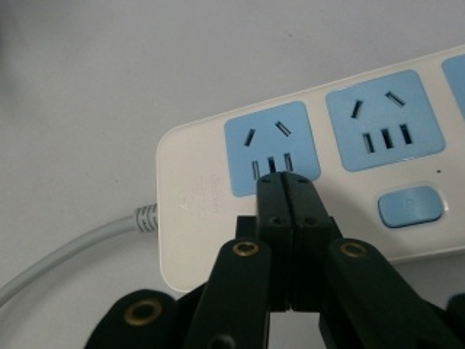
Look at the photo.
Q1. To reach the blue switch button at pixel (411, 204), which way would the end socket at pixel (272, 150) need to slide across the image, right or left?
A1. right

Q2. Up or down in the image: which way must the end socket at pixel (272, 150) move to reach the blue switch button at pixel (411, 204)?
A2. down

